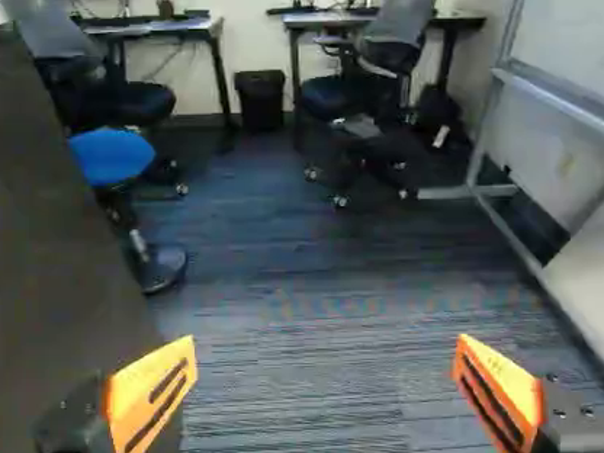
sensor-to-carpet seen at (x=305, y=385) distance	104.6 centimetres
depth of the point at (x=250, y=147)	258.8 centimetres
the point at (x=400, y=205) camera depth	188.4 centimetres
